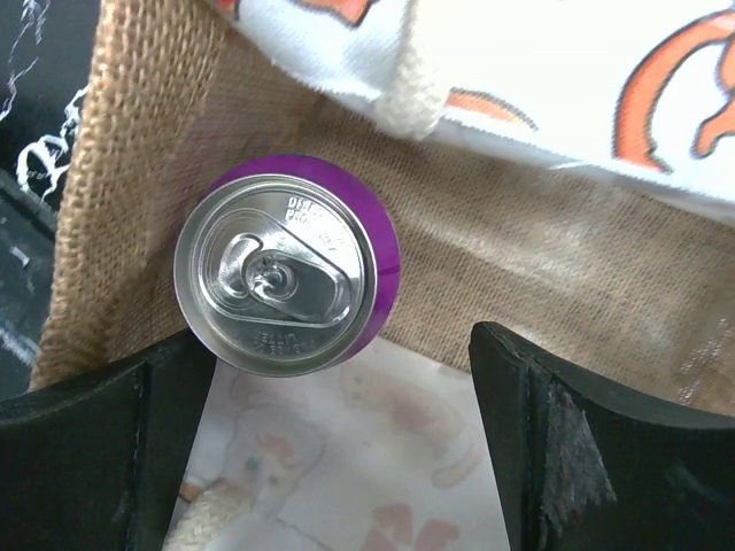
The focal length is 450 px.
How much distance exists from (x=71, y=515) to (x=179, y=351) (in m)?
0.05

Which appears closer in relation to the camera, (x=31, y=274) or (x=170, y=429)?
(x=170, y=429)

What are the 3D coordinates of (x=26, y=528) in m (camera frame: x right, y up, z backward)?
(-0.051, -0.037, -0.067)

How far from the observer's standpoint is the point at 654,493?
0.200 ft

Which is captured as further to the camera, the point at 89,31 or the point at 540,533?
the point at 89,31

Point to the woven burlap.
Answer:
[517, 264]

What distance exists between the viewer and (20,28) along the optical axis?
0.23m

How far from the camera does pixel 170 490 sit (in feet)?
0.38

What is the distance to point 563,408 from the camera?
8.6 centimetres

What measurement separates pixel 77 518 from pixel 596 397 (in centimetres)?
9.4

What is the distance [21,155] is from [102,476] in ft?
0.78

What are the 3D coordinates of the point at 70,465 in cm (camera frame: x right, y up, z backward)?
(-5.0, -3.1, -7.5)

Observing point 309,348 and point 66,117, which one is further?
point 66,117

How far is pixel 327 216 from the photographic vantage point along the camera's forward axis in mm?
108

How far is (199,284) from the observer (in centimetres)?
11.6

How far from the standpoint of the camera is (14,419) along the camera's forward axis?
6.6 centimetres

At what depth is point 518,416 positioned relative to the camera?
108 millimetres
